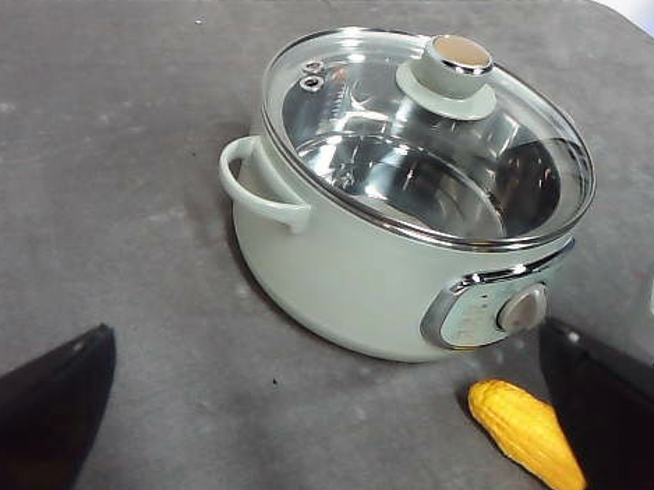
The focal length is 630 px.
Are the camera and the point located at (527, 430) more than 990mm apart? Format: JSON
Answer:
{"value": false}
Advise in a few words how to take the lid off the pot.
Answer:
Grip the top knob and lift straight up.
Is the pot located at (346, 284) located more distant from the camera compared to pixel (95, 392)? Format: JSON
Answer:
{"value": true}
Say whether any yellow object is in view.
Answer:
Yes, there is one.
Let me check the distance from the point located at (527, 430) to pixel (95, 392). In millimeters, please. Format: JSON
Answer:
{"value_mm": 342}
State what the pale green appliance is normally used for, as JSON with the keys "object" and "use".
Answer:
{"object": "electric cooking pot", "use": "cooking food"}
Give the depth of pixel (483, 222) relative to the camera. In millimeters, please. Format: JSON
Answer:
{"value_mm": 521}
